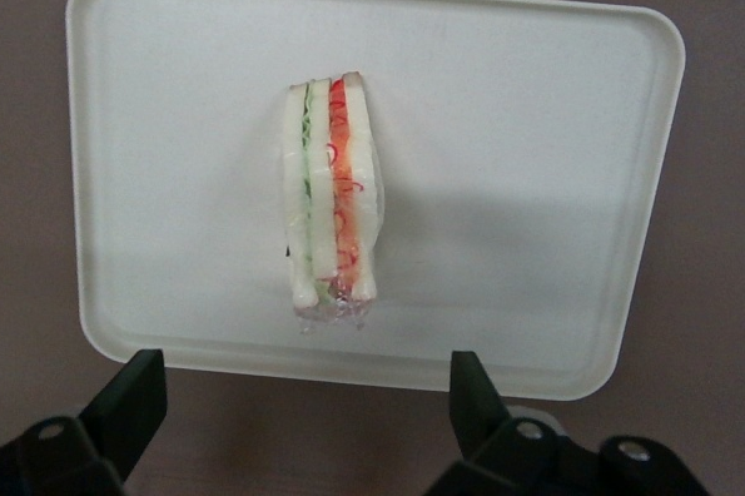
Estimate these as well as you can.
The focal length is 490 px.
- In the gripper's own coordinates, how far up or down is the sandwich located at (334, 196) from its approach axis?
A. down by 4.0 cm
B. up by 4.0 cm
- B. up by 4.0 cm
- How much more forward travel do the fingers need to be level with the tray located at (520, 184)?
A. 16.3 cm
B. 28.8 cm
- A. 16.3 cm
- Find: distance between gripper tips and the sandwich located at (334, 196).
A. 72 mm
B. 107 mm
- B. 107 mm
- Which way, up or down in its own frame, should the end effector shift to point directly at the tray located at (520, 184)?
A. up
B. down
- A. up
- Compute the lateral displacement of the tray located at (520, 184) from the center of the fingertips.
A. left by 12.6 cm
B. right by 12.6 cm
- B. right by 12.6 cm
